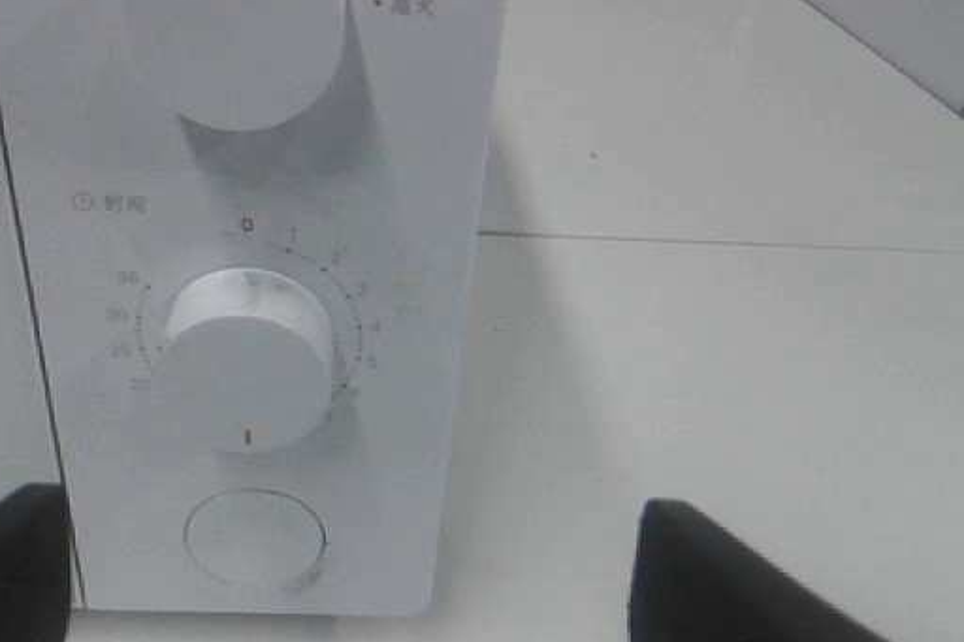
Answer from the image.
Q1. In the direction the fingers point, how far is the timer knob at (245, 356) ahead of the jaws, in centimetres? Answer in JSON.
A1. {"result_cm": 7.2}

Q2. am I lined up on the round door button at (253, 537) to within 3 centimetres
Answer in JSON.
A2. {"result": false}

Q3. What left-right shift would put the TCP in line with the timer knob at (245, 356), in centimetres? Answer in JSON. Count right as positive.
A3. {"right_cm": -2.2}

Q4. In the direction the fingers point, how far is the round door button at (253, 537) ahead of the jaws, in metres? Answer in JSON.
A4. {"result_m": 0.103}

